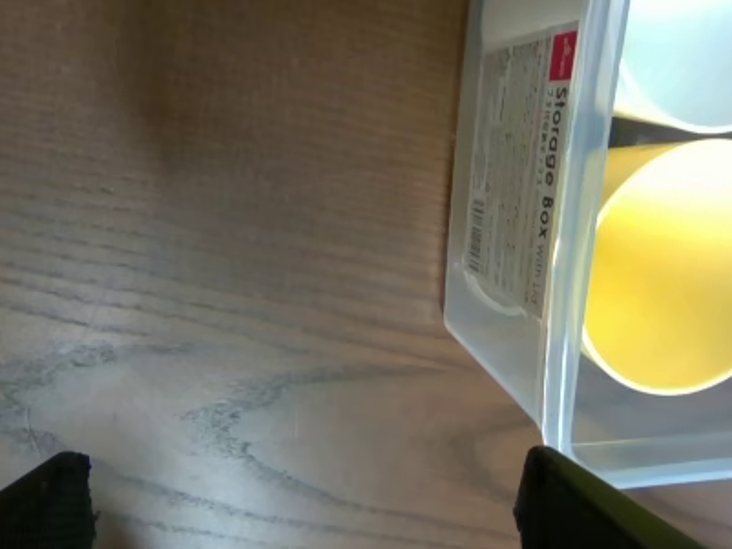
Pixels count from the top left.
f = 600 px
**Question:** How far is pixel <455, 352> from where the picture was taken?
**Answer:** about 27.0 cm

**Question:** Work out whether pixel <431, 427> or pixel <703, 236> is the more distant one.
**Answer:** pixel <431, 427>

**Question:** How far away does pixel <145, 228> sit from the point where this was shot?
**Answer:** about 21.5 cm

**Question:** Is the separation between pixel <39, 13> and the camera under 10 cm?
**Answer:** no

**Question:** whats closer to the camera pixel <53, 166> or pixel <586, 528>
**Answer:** pixel <586, 528>

